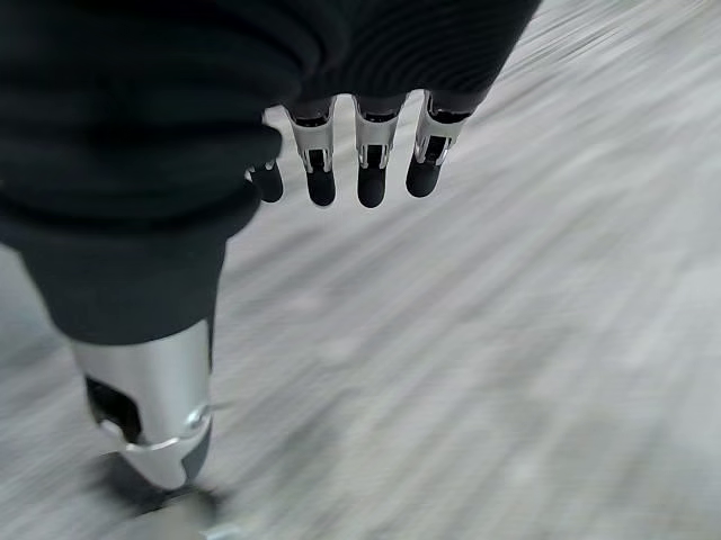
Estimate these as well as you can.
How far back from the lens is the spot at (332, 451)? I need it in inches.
It's about 20.3 in away.
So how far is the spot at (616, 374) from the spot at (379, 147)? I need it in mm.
Estimated: 693 mm.
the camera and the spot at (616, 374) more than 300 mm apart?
yes
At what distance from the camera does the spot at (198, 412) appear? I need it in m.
The spot at (198, 412) sits about 0.085 m away.
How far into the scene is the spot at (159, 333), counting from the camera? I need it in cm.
Roughly 6.5 cm from the viewpoint.
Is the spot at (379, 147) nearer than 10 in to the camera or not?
yes
